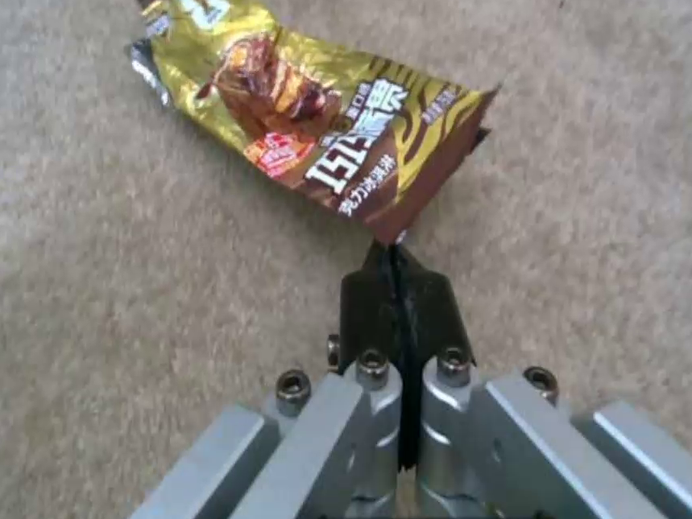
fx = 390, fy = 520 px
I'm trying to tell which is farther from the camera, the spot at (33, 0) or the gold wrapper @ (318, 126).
spot at (33, 0)
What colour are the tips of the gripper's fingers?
Black
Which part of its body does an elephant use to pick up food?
Its trunk
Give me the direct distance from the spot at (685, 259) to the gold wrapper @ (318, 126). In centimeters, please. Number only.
16.5
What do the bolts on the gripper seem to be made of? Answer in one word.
Metal
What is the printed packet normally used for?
Wrapping a food product
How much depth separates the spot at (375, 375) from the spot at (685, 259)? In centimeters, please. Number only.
7.9
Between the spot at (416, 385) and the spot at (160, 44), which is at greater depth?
spot at (160, 44)
